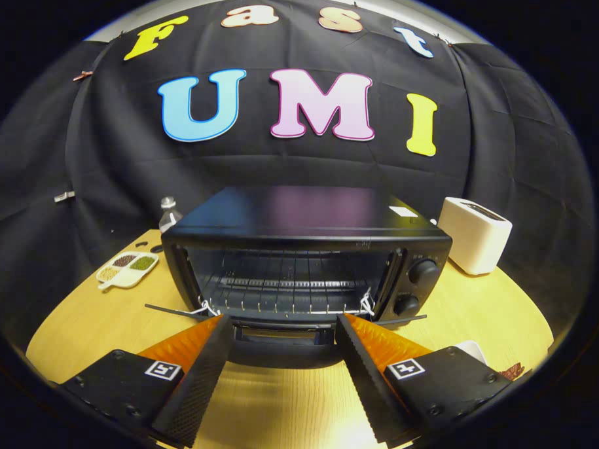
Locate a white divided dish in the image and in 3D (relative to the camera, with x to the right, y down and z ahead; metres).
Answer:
[127,269], at (-0.399, 0.119, 0.373)

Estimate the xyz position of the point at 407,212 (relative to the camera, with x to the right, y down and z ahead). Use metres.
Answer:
(0.148, -0.020, 0.268)

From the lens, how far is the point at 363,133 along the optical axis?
670 millimetres

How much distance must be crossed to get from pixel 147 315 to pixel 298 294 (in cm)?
27.2

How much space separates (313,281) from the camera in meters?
0.338

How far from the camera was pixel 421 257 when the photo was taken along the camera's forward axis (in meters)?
0.207

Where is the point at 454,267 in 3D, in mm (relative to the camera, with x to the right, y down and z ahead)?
(392, 116, 424)

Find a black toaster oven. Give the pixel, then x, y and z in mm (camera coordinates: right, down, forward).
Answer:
[310,224], at (11, 0, 218)

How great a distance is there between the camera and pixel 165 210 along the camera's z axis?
0.345 metres

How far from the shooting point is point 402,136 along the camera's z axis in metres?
0.684

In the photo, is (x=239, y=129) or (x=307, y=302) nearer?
(x=307, y=302)

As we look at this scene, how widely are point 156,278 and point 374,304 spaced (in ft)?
1.422

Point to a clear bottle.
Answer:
[169,214]

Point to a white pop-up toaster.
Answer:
(476, 234)

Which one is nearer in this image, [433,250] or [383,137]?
[433,250]

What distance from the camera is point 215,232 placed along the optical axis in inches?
7.81

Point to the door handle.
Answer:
(285, 354)

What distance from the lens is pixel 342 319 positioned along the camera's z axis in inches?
5.16

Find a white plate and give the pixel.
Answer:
(472, 348)

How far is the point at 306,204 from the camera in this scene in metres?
0.281

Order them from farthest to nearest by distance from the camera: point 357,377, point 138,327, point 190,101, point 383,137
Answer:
1. point 383,137
2. point 190,101
3. point 138,327
4. point 357,377

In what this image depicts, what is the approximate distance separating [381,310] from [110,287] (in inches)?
21.62

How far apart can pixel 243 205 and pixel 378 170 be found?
61.4 centimetres
